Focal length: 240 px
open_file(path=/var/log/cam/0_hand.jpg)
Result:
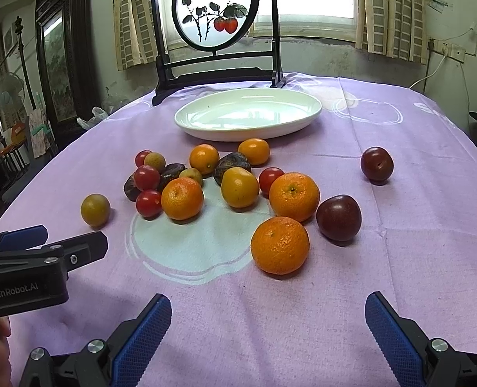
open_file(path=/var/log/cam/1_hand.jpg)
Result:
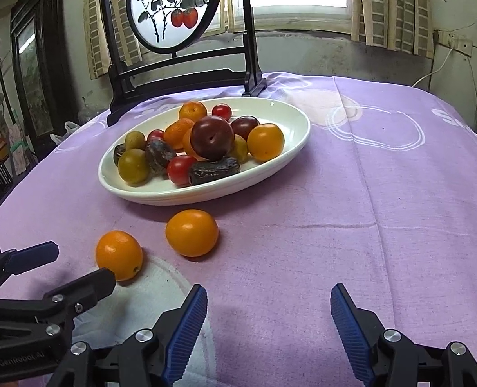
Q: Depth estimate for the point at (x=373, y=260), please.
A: Estimated at 14.6 cm.
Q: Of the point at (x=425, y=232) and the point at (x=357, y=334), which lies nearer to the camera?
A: The point at (x=357, y=334) is nearer the lens.
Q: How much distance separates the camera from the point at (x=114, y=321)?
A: Maybe 14.0 cm.
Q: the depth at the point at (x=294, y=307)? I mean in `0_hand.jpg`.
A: I'd say 15.0 cm.
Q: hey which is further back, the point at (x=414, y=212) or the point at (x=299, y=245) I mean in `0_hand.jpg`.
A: The point at (x=414, y=212) is further.
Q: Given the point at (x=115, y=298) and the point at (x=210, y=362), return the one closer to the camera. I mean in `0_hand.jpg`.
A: The point at (x=210, y=362) is nearer.
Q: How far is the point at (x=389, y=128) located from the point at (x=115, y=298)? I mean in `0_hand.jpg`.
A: They're about 46.4 cm apart.
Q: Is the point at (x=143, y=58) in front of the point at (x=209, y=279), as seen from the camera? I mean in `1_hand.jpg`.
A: no
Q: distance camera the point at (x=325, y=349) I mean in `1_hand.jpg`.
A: It's about 10.7 cm away.
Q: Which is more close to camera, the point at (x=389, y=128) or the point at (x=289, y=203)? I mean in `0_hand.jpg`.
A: The nearer one is the point at (x=289, y=203).
